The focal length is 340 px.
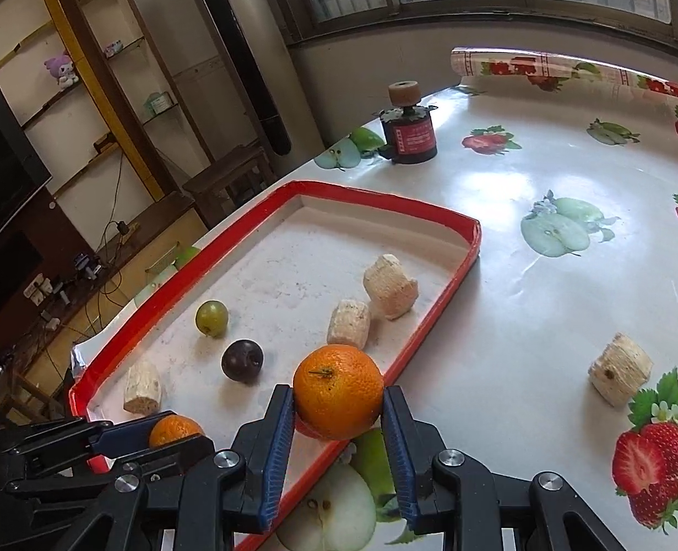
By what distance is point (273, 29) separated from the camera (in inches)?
59.40

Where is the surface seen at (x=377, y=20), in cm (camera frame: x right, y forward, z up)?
(19.5, 137.2, 132.0)

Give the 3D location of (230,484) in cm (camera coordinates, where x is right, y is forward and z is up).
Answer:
(-2.6, 6.6, -4.9)

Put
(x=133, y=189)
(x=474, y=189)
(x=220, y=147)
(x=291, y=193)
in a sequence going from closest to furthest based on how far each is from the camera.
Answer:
(x=474, y=189)
(x=291, y=193)
(x=133, y=189)
(x=220, y=147)

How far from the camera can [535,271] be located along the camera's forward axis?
213mm

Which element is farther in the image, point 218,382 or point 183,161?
point 183,161

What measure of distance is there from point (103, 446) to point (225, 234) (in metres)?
0.212

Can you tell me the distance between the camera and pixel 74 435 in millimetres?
130

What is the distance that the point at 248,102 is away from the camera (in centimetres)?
172.4

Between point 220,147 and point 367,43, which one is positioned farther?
point 220,147

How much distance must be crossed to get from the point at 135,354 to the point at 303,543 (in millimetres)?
212

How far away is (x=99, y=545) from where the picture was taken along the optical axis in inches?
1.59

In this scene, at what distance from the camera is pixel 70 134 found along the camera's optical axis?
134.0cm

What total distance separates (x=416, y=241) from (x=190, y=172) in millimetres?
2022

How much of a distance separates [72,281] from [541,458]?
209.5 cm

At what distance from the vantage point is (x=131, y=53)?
1357mm

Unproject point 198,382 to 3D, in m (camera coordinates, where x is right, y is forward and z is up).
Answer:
(-0.102, 0.220, -0.075)

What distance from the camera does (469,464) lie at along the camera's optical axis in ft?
0.227

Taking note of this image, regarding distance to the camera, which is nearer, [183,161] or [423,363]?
[423,363]

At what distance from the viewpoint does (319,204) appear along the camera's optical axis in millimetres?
333

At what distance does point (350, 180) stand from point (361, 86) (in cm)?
160.5

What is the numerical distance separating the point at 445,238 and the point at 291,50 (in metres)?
2.114

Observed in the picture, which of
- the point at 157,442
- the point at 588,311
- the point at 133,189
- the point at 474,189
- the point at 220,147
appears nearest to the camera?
the point at 157,442
